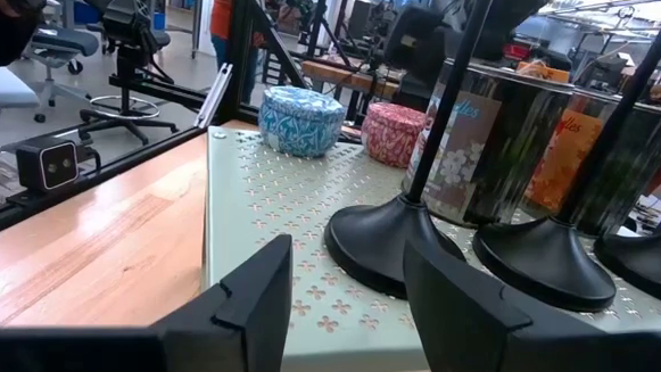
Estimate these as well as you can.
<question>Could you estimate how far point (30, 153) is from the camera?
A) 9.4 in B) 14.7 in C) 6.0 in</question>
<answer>B</answer>
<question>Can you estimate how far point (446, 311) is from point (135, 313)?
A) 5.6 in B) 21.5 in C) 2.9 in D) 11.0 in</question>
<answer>D</answer>
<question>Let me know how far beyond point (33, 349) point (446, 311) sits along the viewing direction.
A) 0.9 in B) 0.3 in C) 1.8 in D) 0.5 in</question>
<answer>C</answer>
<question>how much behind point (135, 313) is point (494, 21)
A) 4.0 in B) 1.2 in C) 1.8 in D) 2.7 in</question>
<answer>A</answer>
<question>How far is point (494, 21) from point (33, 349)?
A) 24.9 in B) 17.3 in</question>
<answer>B</answer>
